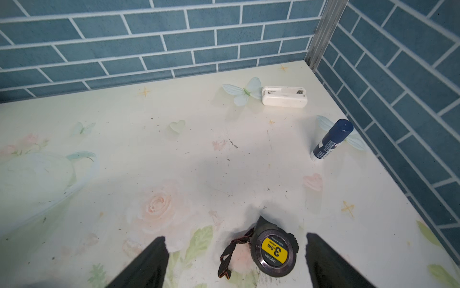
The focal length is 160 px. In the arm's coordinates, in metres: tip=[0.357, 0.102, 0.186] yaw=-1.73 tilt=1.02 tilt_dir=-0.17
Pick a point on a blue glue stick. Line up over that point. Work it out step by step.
Blue glue stick: at (341, 130)
Going straight down, the gripper lands at: (231, 251)
Gap right in the image ≈ 0.169 m
Gap up in the image ≈ 0.151 m
Image right, in the arm's axes = (cos(yaw), sin(yaw)) = (cos(-1.73), sin(-1.73)) = (-0.159, -0.987)
Image up, in the arm's axes = (-sin(yaw), cos(yaw)) = (0.987, -0.159)
Move = gap right * image right + gap up * image up = 0.169 * (-0.159, -0.987) + 0.151 * (0.987, -0.159) = (0.122, -0.191) m
Goal = tip + move = (0.357, 0.102) + (0.122, -0.191) = (0.479, -0.089) m
Distance to move = sqrt(0.122^2 + (-0.191)^2) = 0.227 m
Already lined up (within 0.02 m)? 0.227 >= 0.02, so no
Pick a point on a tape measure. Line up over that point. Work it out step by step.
Tape measure: at (273, 244)
Going straight down, the gripper lands at: (231, 251)
Gap right in the image ≈ 0.058 m
Gap up in the image ≈ 0.007 m
Image right, in the arm's axes = (cos(yaw), sin(yaw)) = (cos(-1.73), sin(-1.73)) = (-0.159, -0.987)
Image up, in the arm's axes = (-sin(yaw), cos(yaw)) = (0.987, -0.159)
Move = gap right * image right + gap up * image up = 0.058 * (-0.159, -0.987) + 0.007 * (0.987, -0.159) = (-0.002, -0.058) m
Goal = tip + move = (0.357, 0.102) + (-0.002, -0.058) = (0.355, 0.044) m
Distance to move = sqrt((-0.002)^2 + (-0.058)^2) = 0.058 m
Already lined up (within 0.02 m)? 0.058 >= 0.02, so no
